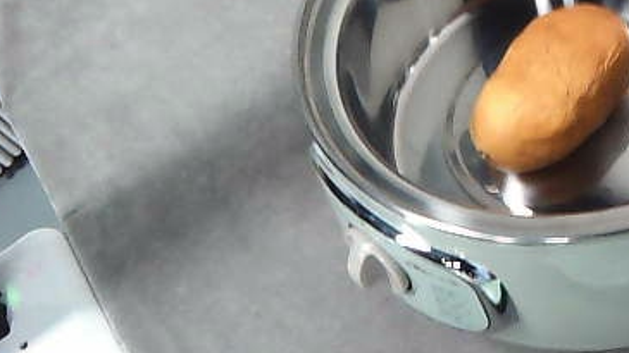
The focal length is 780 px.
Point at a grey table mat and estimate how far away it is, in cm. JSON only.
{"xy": [240, 252], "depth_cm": 48.3}
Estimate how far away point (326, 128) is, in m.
0.34
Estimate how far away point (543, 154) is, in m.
0.37
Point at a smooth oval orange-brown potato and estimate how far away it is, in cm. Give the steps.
Position in the image: (552, 85)
Opposite edges: (484, 155), (621, 19)
Size in pixels = √((621 − 484)² + (155 − 19)²) = 193 px
True size ≈ 8.9 cm
Distance = focal length × true size / size in pixels = 780 × 8.9 / 193 = 36.0 cm
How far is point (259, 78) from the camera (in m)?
0.55
